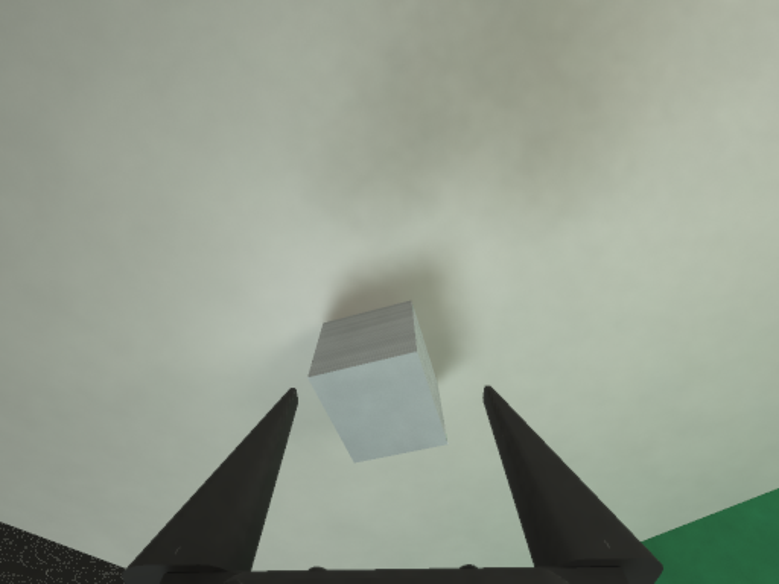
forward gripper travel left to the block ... 1.3 inches
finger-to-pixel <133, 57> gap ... 7.6 inches
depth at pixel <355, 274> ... 8.6 inches
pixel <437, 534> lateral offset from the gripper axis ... 1.9 inches right
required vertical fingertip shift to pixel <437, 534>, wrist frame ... 10.9 inches down
